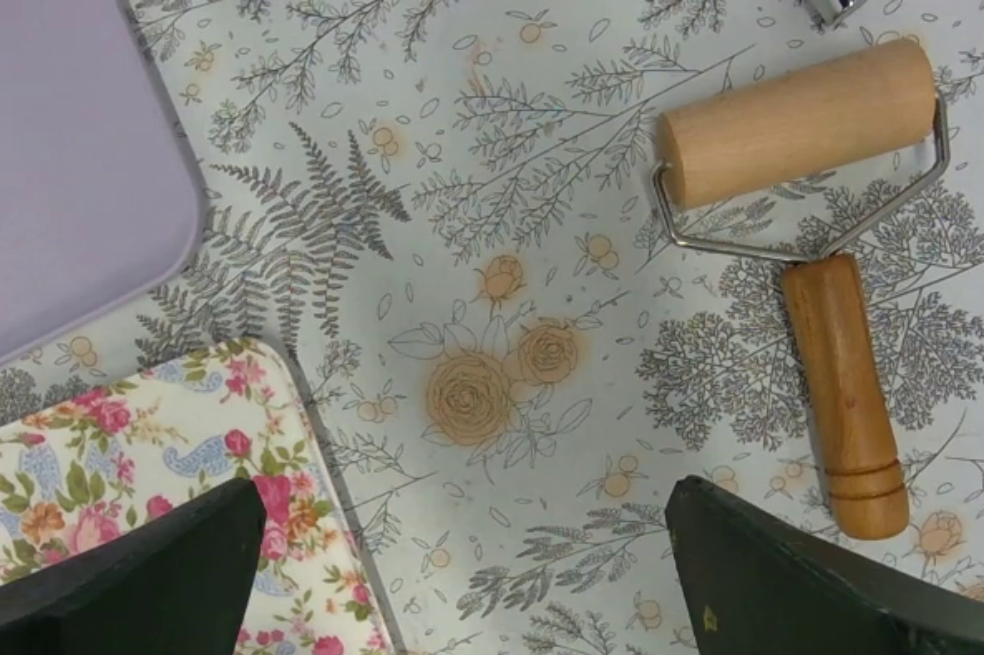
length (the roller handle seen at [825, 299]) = 11.3cm.
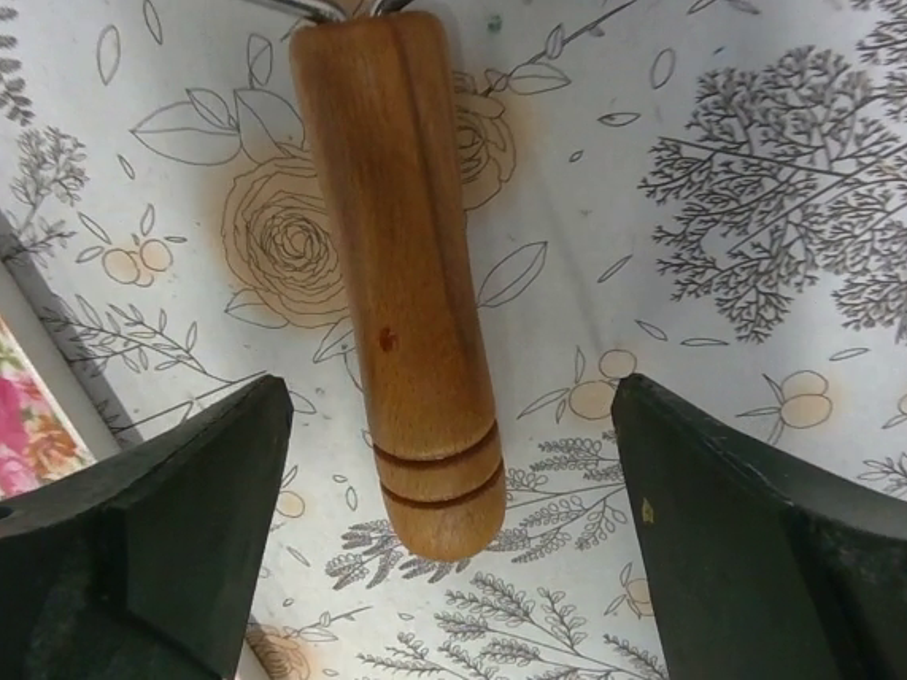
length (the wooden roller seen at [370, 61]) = 11.3cm.
